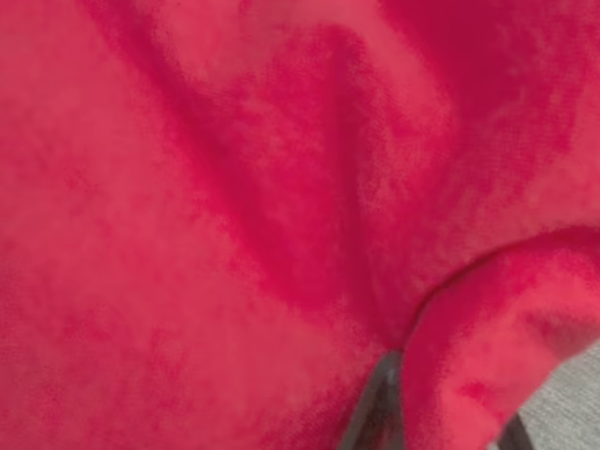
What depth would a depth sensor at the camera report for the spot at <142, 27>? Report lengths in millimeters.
132 millimeters.

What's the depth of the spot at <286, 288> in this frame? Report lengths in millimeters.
120 millimeters.

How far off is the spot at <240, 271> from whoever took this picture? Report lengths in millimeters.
121 millimeters.

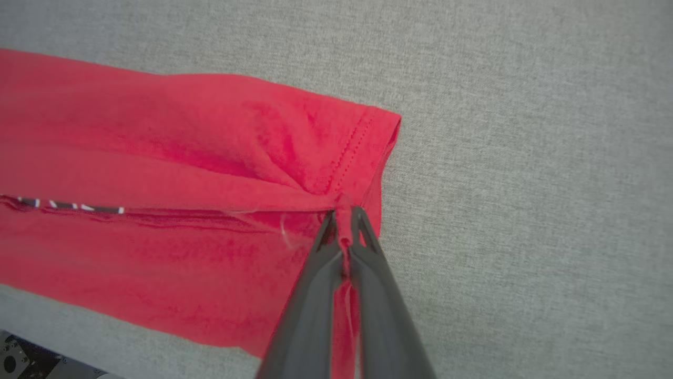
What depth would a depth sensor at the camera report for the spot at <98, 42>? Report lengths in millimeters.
154 millimeters.

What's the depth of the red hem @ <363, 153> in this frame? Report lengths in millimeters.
126 millimeters.

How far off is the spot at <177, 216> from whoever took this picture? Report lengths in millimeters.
139 millimeters.

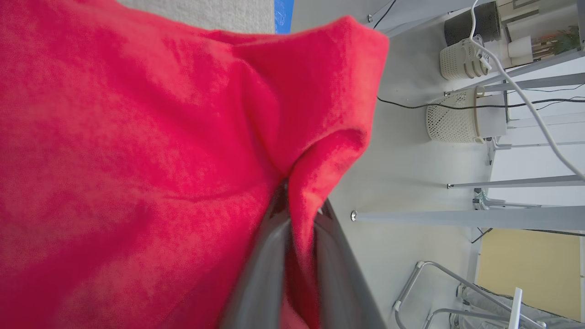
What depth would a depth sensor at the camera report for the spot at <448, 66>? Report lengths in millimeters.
1312 millimeters.

